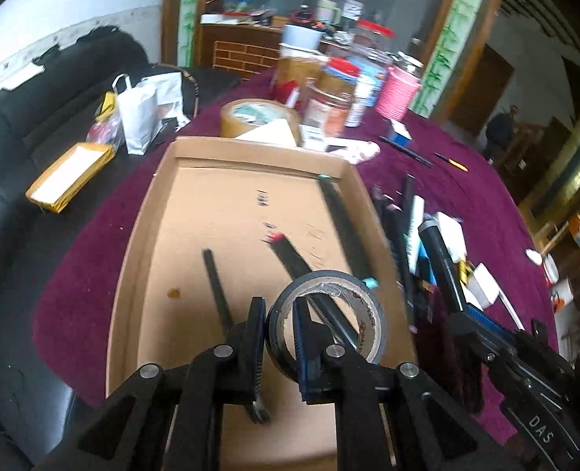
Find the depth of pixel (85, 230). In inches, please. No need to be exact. 7 inches, roughly.
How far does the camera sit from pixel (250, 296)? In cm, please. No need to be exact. Roughly 19 centimeters from the viewpoint.
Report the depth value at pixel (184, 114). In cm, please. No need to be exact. About 91 centimeters.
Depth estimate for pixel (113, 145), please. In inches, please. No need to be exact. 26 inches from the camera.
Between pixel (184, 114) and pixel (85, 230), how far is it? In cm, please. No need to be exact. About 93 centimeters apart.
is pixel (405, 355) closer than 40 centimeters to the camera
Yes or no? Yes
